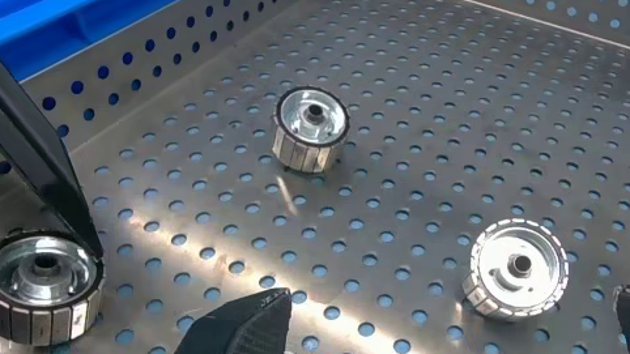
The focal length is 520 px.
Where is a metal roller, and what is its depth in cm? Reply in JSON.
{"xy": [42, 280], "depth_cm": 18.9}
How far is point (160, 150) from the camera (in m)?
0.273
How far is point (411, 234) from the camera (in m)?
0.256
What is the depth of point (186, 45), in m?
0.309
